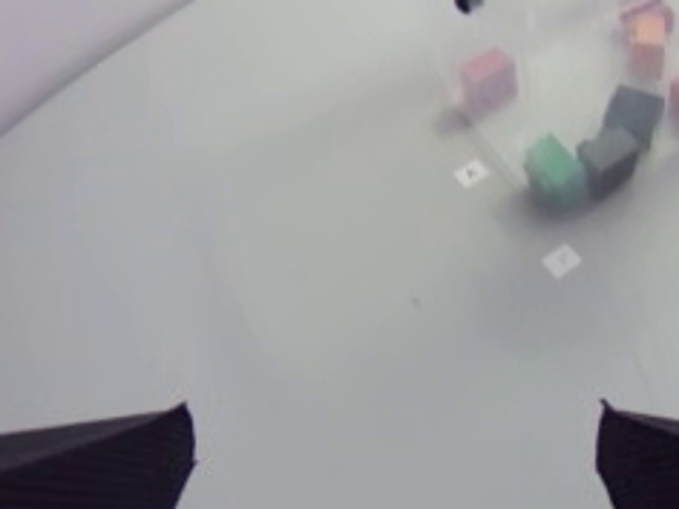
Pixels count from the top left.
Estimate how far from the lens the point at column 542, row 481 is. In inches, please.
About 11.4 inches from the camera.
Is it the case that the point at column 640, row 214 is closer to the camera than the point at column 234, row 24?
yep
Can you tell how far the point at column 280, row 199 is from the camera in inches?
Looks like 17.1 inches.
Looking at this photo, what's the depth of the point at column 571, row 498 in inches?
Its depth is about 11.0 inches.
Need depth of the point at column 637, row 234 from the camera. In inches, please.
Approximately 13.5 inches.
How far off is the point at column 573, row 162 from whoever took this picture in inches?
Maybe 12.7 inches.
Not the pixel distance, the real one: how far is the point at column 280, row 199 from the point at column 234, row 24 in inches?
Close to 9.0 inches.
